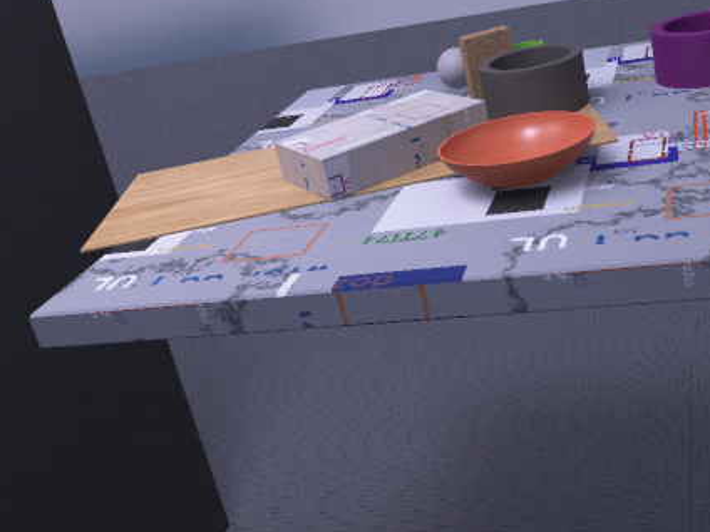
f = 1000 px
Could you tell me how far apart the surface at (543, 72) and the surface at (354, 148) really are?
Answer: 7.4 inches.
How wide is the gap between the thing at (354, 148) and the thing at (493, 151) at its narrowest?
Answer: 1.5 inches.
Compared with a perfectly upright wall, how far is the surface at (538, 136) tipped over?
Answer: 49 deg.
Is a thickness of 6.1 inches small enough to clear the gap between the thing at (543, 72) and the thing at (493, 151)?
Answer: No.
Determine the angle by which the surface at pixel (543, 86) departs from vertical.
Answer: 0 deg.
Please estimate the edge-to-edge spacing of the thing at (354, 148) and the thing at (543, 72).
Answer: 1.2 inches.
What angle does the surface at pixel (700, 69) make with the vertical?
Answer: 0 deg.
